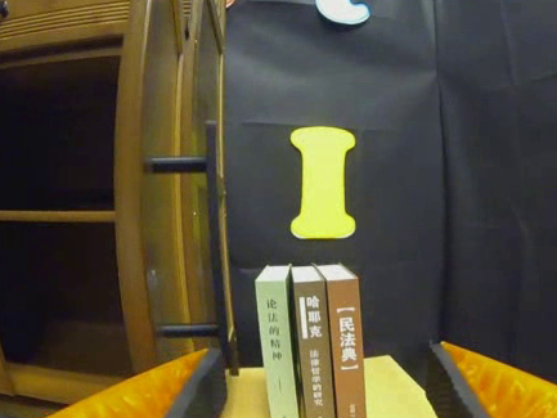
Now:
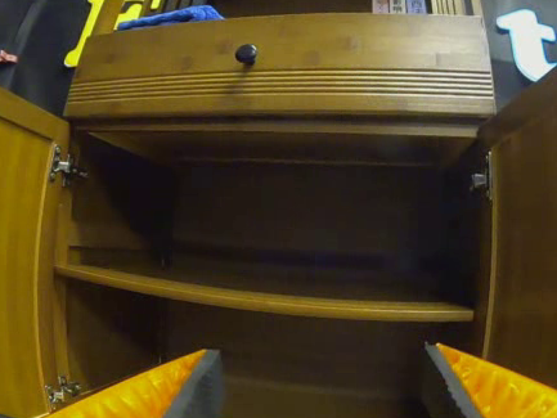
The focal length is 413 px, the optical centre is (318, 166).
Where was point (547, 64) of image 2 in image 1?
[352, 6]
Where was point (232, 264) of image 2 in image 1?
[26, 205]
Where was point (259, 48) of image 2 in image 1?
[9, 1]
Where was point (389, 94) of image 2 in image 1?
[100, 23]
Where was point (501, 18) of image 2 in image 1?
out of view
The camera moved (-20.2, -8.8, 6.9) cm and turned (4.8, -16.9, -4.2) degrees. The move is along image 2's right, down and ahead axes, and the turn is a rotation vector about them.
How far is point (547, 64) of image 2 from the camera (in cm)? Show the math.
Match in image 1: (352, 6)
Lens distortion: too large to triangulate
Depth by eye: about 106.7 cm
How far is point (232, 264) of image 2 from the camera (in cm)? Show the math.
Match in image 1: (26, 205)
Lens distortion: too large to triangulate
Depth by eye: about 71.4 cm
